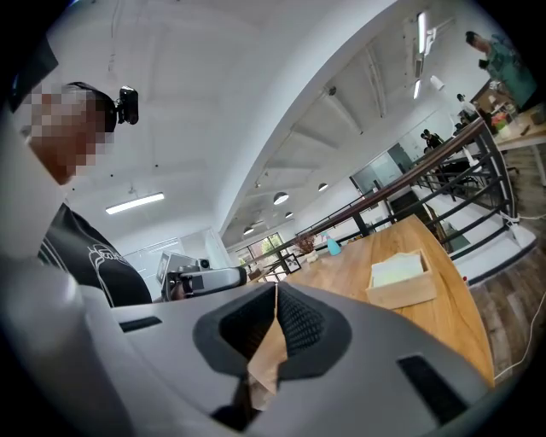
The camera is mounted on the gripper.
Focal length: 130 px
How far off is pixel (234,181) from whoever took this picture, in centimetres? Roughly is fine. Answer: Approximately 277 cm.
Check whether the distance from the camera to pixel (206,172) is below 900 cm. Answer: yes
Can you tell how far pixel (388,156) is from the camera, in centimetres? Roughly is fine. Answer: 574 cm.
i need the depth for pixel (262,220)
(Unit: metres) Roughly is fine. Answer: It's about 7.86 m away.
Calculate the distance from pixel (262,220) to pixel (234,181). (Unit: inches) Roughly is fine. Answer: Roughly 204 in in a straight line.
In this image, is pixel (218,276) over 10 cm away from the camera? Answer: yes
